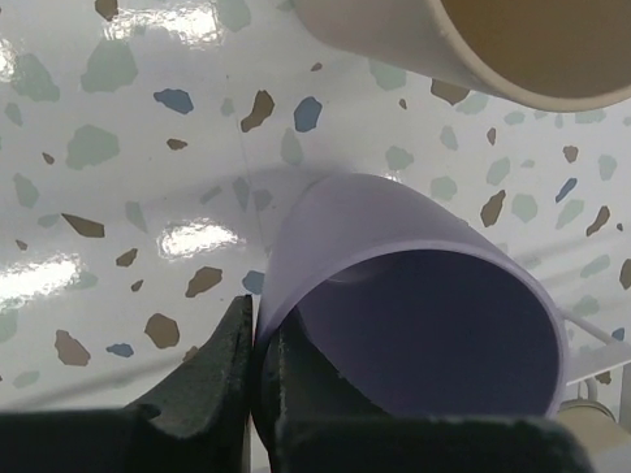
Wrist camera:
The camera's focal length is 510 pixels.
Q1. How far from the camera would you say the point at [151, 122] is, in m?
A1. About 0.204 m

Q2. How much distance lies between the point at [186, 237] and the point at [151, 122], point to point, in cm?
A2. About 5.2 cm

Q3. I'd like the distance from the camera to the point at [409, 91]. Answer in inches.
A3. About 9.2 in

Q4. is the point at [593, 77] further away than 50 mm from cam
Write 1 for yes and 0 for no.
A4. 1

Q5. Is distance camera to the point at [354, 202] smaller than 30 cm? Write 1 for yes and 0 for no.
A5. 1

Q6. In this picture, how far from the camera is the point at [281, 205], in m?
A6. About 0.233 m

